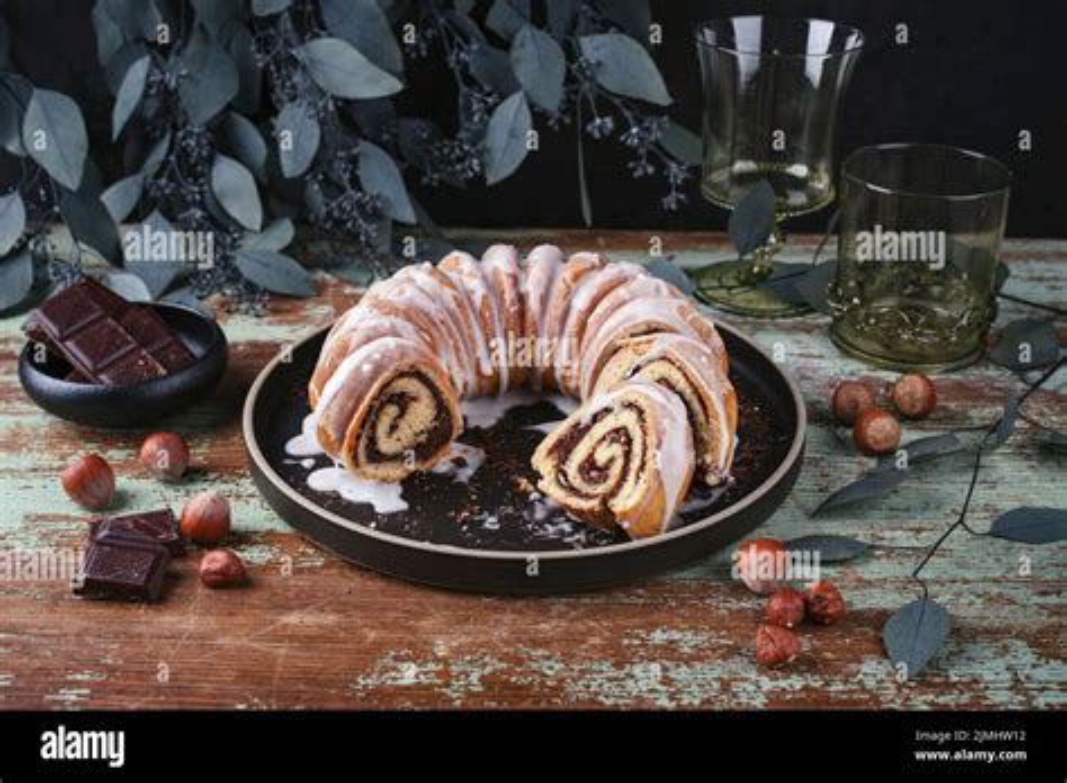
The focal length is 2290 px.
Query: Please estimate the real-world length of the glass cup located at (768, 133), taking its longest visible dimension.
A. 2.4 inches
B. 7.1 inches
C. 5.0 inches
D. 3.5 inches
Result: B
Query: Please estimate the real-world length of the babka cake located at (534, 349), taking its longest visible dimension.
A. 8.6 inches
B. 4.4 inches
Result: A
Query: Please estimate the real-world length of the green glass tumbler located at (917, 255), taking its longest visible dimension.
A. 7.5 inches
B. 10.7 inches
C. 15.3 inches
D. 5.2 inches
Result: D
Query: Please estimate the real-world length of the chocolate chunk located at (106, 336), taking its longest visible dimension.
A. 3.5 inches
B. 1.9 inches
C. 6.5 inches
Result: A
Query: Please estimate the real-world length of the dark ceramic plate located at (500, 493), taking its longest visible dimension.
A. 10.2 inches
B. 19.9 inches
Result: A
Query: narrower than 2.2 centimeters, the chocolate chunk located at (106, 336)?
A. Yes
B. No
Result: B
